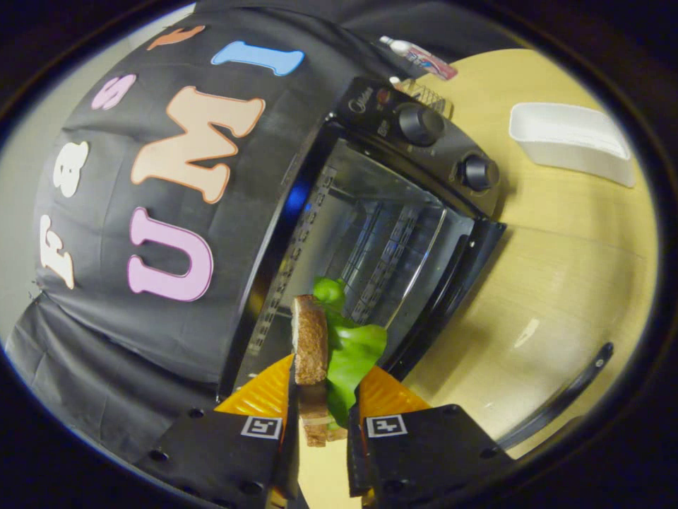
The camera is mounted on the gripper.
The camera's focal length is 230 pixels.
camera to point <325, 152> distance pls
A) 13.0 cm
B) 21.3 cm
A)

What is the distance between the camera and point <246, 179>?
A) 53.7 cm
B) 117.0 cm
C) 79.3 cm
D) 172.6 cm
A)

What distance is there between point <233, 363> and point <141, 245>?
A) 62.3 cm
B) 212.2 cm
C) 115.0 cm
D) 391.5 cm
A)

